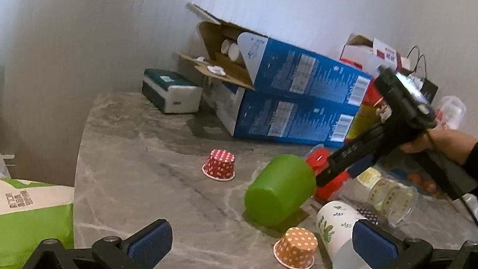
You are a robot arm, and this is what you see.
Length of the green cup at (285, 183), in centimeters?
=> approximately 10.3 cm
Planning a pinch grasp on the green cup at (285, 183): how wide is it, in centimeters?
=> approximately 6.2 cm
If I drew a straight line from the white paper cup at (337, 217) to the green cup at (285, 183), how long would it be, in centimeters?
=> approximately 7.4 cm
what depth is the white paper cup at (337, 217) at
Answer in centimeters.
=> approximately 31.3 cm
